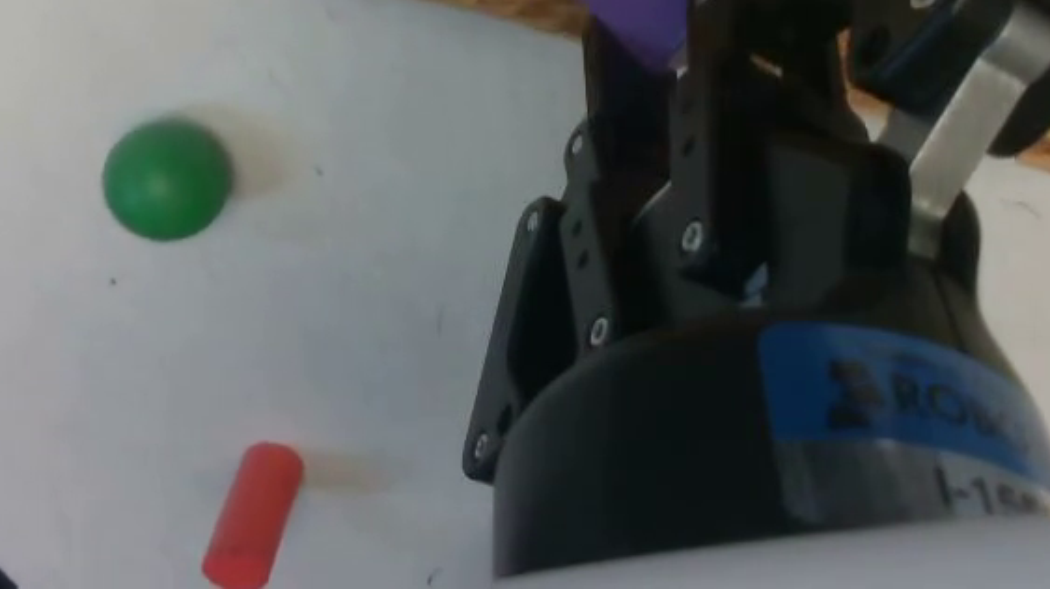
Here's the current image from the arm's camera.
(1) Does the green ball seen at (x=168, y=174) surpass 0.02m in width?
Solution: yes
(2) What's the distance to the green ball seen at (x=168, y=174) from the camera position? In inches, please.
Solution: Depth: 15.7in.
